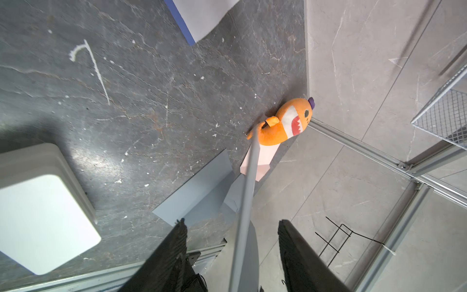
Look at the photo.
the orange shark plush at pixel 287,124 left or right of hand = Right
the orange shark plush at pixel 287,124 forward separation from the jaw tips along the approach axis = 39.1 centimetres
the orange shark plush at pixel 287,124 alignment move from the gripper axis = Right: 16.4 centimetres, then down: 9.3 centimetres
